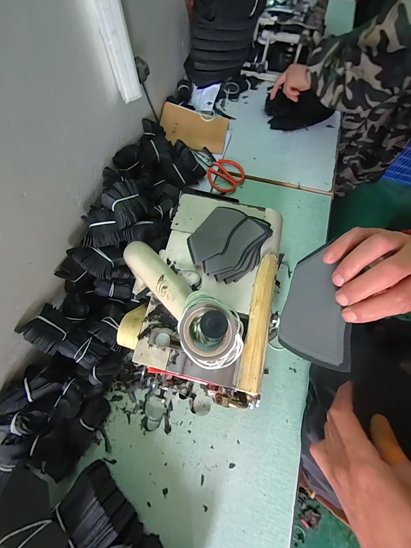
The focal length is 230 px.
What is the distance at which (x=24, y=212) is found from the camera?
1.101 ft

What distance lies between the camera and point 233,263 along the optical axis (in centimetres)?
41.8

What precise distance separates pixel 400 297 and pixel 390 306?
0.01 meters

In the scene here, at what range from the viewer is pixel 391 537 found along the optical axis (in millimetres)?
190

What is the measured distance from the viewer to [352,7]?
0.81 metres

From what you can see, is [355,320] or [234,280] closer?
[355,320]

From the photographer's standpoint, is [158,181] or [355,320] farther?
[158,181]

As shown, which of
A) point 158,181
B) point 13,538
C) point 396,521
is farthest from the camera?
point 158,181

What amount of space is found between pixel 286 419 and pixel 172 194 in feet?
1.81

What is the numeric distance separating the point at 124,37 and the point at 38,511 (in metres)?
0.75

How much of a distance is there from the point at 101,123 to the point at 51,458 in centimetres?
64.2

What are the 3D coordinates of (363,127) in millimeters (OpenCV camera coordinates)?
(466, -437, 678)

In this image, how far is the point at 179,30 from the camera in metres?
0.63

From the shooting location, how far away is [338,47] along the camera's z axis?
0.49m

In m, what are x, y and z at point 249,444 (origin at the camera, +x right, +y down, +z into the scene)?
(0.085, 0.331, 0.467)

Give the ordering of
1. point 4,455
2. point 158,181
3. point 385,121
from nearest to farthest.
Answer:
point 4,455, point 158,181, point 385,121

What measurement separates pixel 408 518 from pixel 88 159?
0.61 metres

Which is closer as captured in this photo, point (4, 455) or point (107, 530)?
point (107, 530)

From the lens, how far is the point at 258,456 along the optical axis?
1.513 ft

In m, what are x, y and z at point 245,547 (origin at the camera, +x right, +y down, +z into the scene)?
(0.068, 0.470, 0.419)

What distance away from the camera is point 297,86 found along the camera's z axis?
61.8cm

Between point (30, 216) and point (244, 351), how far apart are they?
1.324 feet

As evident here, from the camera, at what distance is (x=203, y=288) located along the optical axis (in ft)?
1.36
